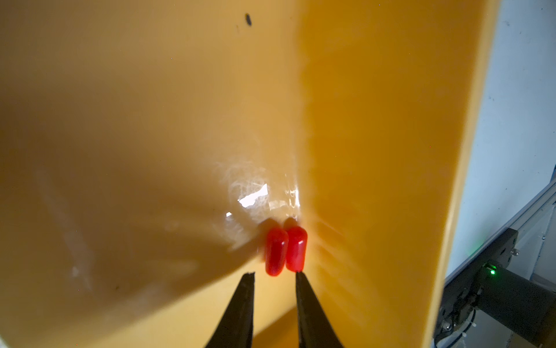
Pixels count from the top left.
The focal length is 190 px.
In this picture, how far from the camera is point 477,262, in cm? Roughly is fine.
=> That's 26 centimetres.
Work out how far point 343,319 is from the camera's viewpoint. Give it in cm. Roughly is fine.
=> 11 centimetres from the camera.
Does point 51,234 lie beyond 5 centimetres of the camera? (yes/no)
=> yes
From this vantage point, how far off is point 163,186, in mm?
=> About 78 millimetres.
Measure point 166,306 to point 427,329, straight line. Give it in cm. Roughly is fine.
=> Approximately 11 centimetres.
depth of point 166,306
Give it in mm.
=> Approximately 91 millimetres.
